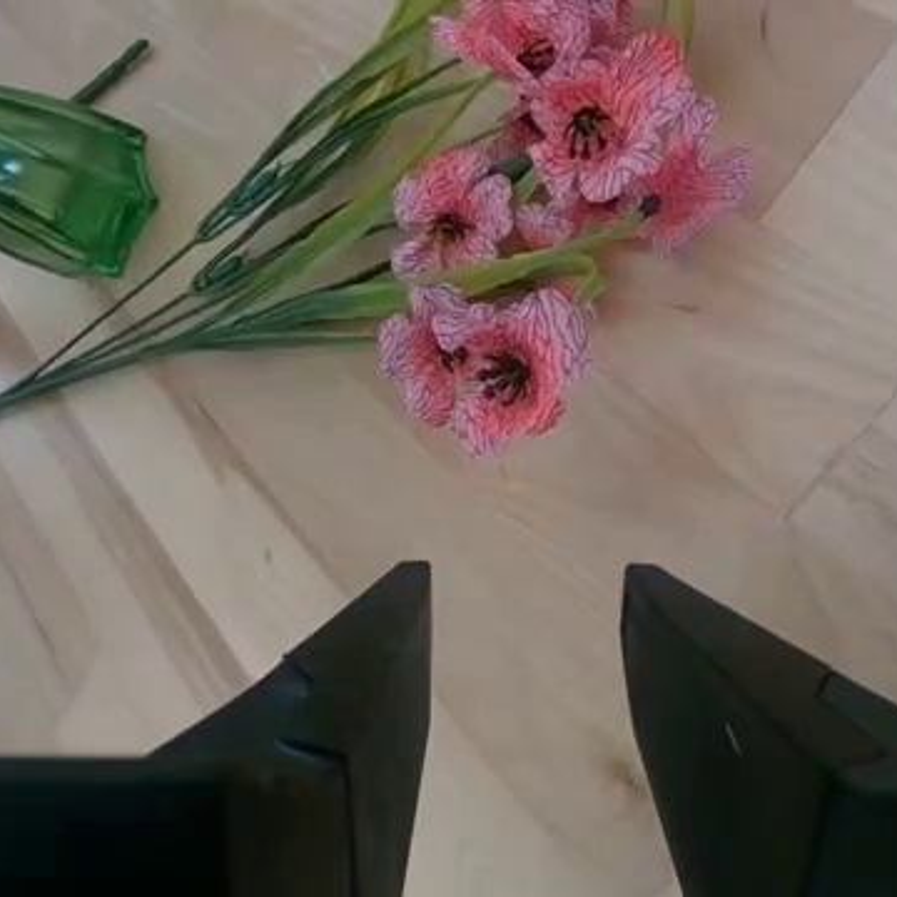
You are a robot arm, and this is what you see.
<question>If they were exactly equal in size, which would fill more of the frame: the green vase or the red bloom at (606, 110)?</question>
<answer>the red bloom</answer>
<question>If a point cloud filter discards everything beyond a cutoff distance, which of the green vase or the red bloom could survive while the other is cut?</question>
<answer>the red bloom</answer>
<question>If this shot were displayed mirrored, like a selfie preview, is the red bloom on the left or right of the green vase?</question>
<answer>left</answer>
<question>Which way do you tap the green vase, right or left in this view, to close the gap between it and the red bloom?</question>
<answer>right</answer>
